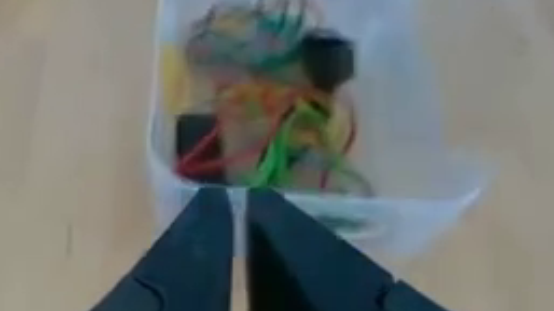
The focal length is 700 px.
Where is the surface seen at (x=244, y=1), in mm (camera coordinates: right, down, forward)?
(-22, -102, 461)

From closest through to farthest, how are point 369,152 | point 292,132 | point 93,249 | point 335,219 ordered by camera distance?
point 335,219
point 93,249
point 292,132
point 369,152

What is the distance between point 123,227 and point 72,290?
0.135 ft

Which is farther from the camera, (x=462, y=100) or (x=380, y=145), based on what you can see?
(x=462, y=100)

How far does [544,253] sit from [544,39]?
0.554ft

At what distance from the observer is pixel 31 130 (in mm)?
366

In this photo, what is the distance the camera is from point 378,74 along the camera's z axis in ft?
1.446

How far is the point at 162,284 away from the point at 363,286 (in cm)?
2.1

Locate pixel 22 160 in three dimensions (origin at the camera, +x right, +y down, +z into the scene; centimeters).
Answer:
(-13.4, 0.3, 35.4)

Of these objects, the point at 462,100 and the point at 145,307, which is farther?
the point at 462,100

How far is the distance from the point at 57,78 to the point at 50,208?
0.089 metres

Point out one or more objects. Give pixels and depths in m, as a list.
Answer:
- bin (307, 115): 0.383 m

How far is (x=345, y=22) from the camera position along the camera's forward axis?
1.528 ft

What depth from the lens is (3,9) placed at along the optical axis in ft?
1.370

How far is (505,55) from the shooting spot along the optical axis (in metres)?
0.473

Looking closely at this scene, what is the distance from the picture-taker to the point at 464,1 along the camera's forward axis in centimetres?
50.0

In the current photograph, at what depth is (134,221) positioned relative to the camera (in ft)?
1.135

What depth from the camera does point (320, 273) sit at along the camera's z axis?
0.079m
